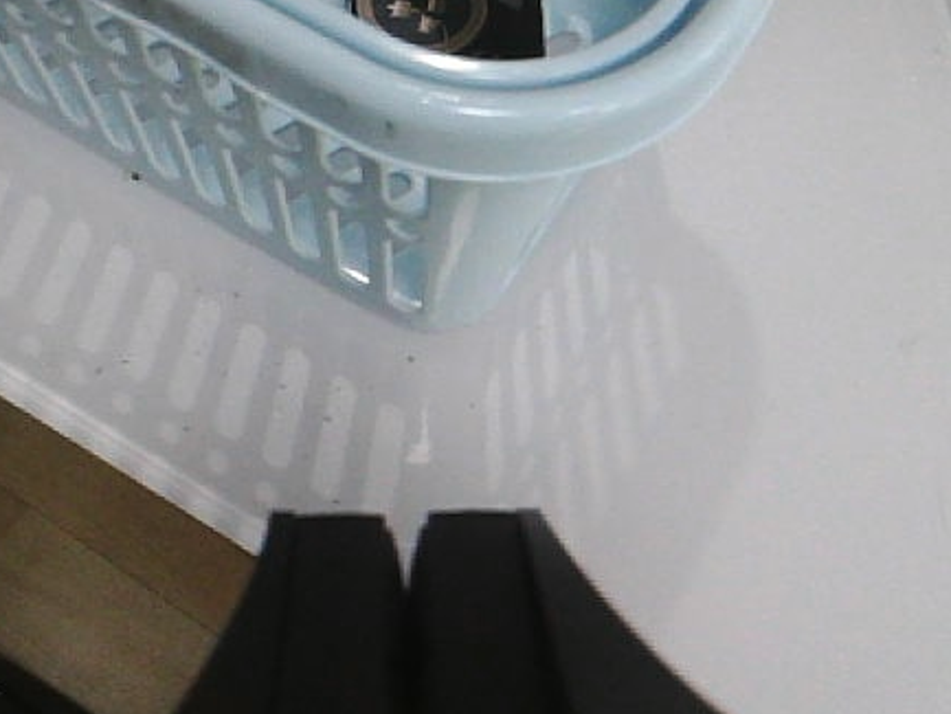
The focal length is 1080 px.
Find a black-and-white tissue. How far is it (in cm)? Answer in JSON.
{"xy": [449, 3], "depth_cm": 40.6}
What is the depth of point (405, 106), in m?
0.203
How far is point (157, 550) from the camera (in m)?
1.120
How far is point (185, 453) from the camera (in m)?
0.364
